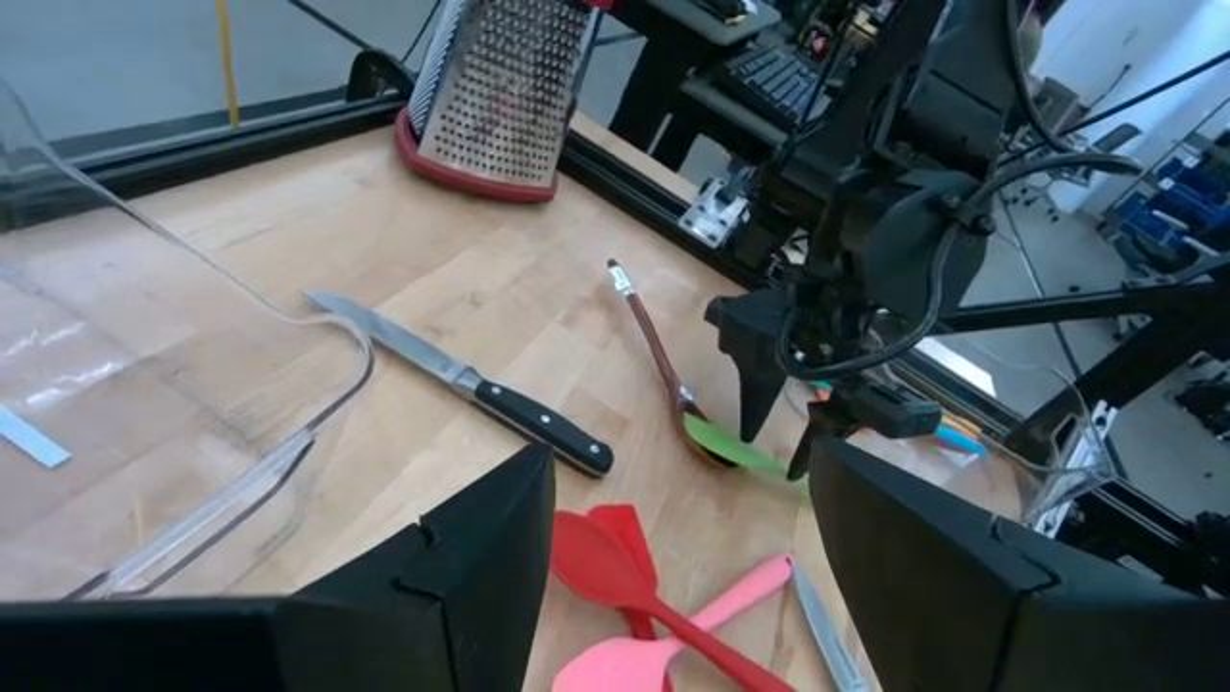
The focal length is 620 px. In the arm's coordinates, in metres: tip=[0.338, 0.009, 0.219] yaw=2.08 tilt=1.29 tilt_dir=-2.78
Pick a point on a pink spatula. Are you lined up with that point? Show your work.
Pink spatula: pixel (621, 664)
Going straight down, the gripper lands: below the image
Error right in the image: about 0.090 m
Error up in the image: about 0.070 m
Image right, in the arm's axes = (cos(yaw), sin(yaw)) = (cos(2.08), sin(2.08)) = (-0.487, 0.873)
Image up, in the arm's axes = (-sin(yaw), cos(yaw)) = (-0.873, -0.487)
Move = error right * image right + error up * image up = 0.090 * (-0.487, 0.873) + 0.070 * (-0.873, -0.487) = (-0.105, 0.044) m
Goal = tip + move = (0.338, 0.009) + (-0.105, 0.044) = (0.233, 0.053) m
Distance to move = sqrt((-0.105)^2 + 0.044^2) = 0.114 m
Lined up (within 0.02 m)? 0.114 >= 0.02, so no
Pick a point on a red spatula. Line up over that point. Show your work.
Red spatula: pixel (590, 564)
Going straight down, the gripper lands: below the image
Error right in the image: about 0.066 m
Error up in the image: about 0.111 m
Image right, in the arm's axes = (cos(yaw), sin(yaw)) = (cos(2.08), sin(2.08)) = (-0.487, 0.873)
Image up, in the arm's axes = (-sin(yaw), cos(yaw)) = (-0.873, -0.487)
Move = error right * image right + error up * image up = 0.066 * (-0.487, 0.873) + 0.111 * (-0.873, -0.487) = (-0.129, 0.004) m
Goal = tip + move = (0.338, 0.009) + (-0.129, 0.004) = (0.209, 0.013) m
Distance to move = sqrt((-0.129)^2 + 0.004^2) = 0.129 m
Lined up already (within 0.02 m)? 0.129 >= 0.02, so no
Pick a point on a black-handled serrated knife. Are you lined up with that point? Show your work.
Black-handled serrated knife: pixel (510, 406)
Going straight down, the gripper lands: below the image
Error right in the image: about 0.011 m
Error up in the image: about 0.211 m
Image right, in the arm's axes = (cos(yaw), sin(yaw)) = (cos(2.08), sin(2.08)) = (-0.487, 0.873)
Image up, in the arm's axes = (-sin(yaw), cos(yaw)) = (-0.873, -0.487)
Move = error right * image right + error up * image up = 0.011 * (-0.487, 0.873) + 0.211 * (-0.873, -0.487) = (-0.190, -0.093) m
Goal = tip + move = (0.338, 0.009) + (-0.190, -0.093) = (0.148, -0.084) m
Distance to move = sqrt((-0.190)^2 + (-0.093)^2) = 0.212 m
Lined up (within 0.02 m)? 0.212 >= 0.02, so no
